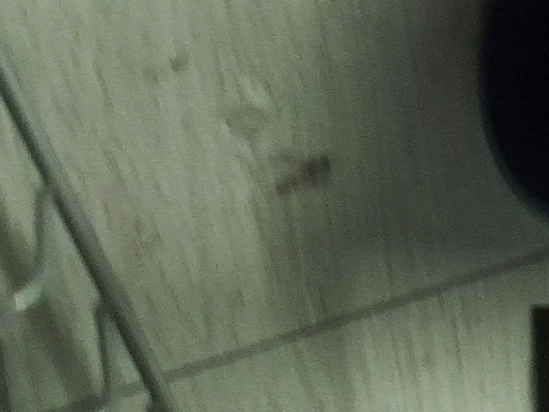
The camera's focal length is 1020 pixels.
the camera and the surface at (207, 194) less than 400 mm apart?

yep

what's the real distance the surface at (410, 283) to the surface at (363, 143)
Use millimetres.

39

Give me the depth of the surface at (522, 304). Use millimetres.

262

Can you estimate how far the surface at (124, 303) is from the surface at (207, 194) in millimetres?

31

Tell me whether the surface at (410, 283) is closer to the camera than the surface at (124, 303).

nope

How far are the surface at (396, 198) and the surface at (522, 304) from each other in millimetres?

50

